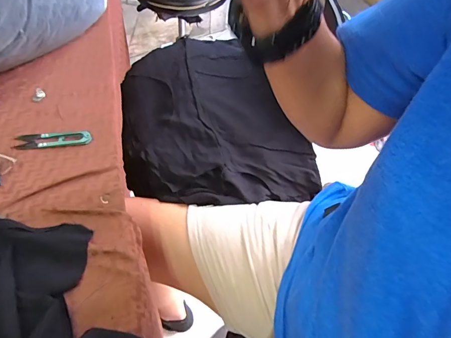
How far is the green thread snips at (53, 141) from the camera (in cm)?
48.0
